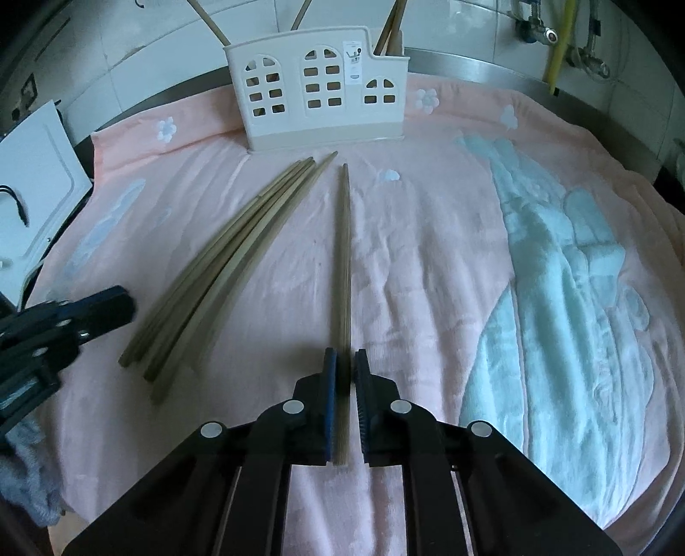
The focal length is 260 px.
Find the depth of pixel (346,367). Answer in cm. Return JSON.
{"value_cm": 12.7}

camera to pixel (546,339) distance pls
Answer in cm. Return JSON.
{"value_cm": 12.2}

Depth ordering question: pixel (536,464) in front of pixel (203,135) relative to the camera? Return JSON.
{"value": true}

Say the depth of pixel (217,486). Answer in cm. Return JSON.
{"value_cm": 5.0}

